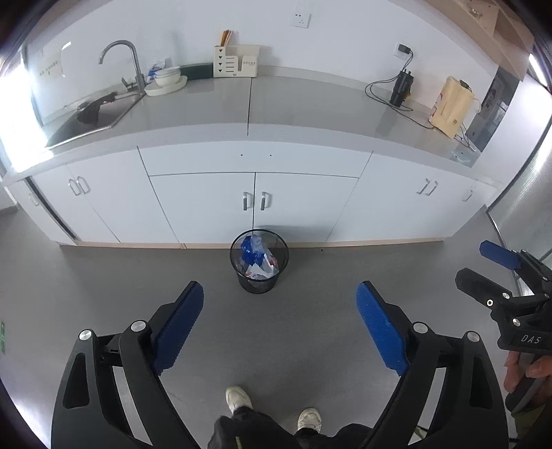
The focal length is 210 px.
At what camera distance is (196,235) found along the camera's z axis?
1004 millimetres

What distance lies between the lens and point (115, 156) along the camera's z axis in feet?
1.777

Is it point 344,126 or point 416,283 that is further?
point 416,283

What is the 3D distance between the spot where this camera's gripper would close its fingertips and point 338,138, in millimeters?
580

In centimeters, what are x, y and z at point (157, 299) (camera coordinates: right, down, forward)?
(-63.9, 37.3, 93.2)

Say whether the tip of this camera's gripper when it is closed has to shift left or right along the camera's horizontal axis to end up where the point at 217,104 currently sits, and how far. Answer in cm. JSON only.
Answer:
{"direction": "left", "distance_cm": 20.1}

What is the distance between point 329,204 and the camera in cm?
89.5

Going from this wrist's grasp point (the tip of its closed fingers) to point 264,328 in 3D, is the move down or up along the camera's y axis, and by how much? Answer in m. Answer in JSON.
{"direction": "down", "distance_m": 0.446}

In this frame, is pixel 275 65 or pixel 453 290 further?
pixel 453 290

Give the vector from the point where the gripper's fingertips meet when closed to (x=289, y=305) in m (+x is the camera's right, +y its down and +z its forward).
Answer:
(0.052, 0.355, 0.891)

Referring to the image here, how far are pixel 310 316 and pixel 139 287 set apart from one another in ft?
3.075

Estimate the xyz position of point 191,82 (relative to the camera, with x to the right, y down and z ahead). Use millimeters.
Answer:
(-403, -669, 740)

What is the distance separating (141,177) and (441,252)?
6.499 ft

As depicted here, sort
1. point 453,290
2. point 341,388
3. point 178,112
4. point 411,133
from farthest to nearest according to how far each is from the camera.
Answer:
1. point 453,290
2. point 341,388
3. point 411,133
4. point 178,112

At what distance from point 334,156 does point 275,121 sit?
0.798ft

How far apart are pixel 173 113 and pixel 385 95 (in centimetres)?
110.8

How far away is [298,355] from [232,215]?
72.5 centimetres

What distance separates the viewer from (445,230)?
4.121 feet

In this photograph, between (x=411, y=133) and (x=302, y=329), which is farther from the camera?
(x=302, y=329)

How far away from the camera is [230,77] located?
79.3 cm

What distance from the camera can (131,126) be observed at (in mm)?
493

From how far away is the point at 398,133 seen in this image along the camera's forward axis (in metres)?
0.662

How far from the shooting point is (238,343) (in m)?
0.881

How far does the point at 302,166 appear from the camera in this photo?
0.706m

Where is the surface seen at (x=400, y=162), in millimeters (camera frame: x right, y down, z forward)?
(470, -256, 702)

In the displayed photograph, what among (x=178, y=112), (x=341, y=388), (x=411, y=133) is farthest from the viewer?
(x=341, y=388)

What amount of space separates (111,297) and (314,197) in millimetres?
1214
